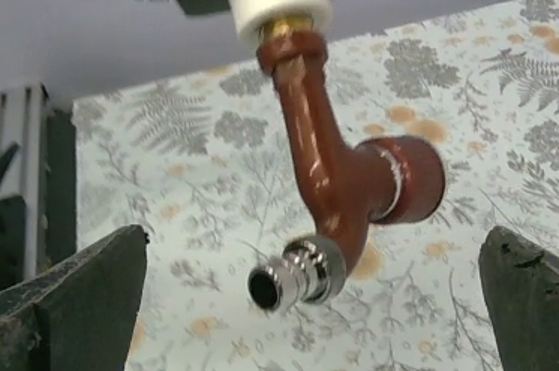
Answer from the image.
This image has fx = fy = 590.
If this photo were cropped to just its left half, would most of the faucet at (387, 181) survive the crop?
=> no
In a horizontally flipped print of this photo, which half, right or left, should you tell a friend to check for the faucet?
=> left
